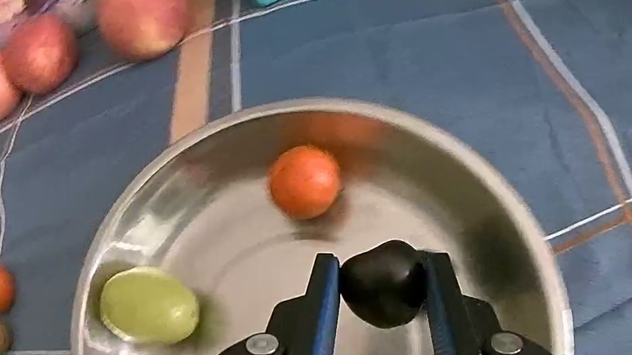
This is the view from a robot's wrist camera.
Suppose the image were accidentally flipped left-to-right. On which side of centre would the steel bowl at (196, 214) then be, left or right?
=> right
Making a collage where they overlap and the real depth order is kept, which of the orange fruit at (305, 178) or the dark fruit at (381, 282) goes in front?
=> the dark fruit
